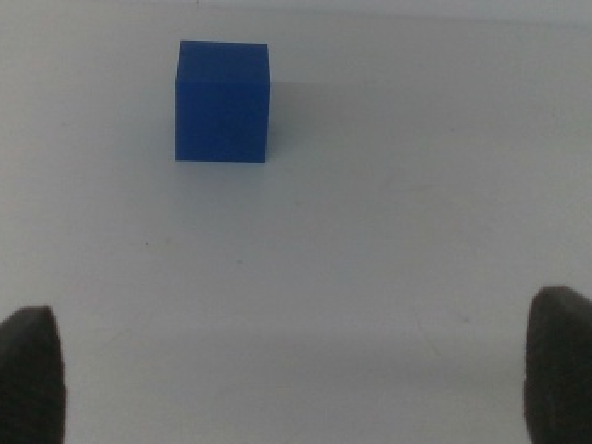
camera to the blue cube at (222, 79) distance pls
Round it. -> around 0.41 m
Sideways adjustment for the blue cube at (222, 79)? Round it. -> left by 0.03 m
